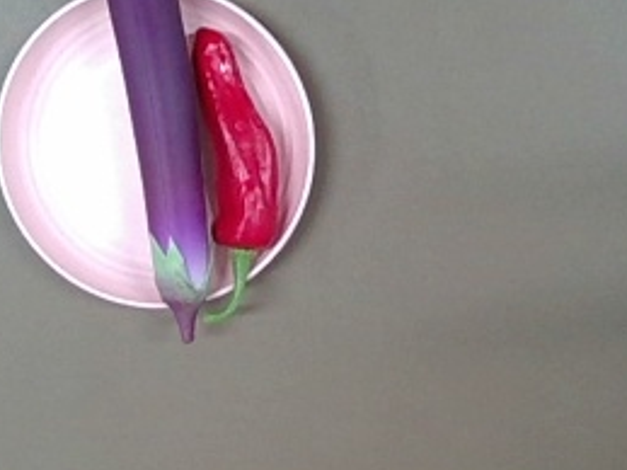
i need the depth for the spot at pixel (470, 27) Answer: 0.591 m
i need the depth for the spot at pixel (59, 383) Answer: 0.628 m
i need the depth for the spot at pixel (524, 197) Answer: 0.604 m
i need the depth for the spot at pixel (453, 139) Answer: 0.600 m
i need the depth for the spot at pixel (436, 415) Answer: 0.625 m
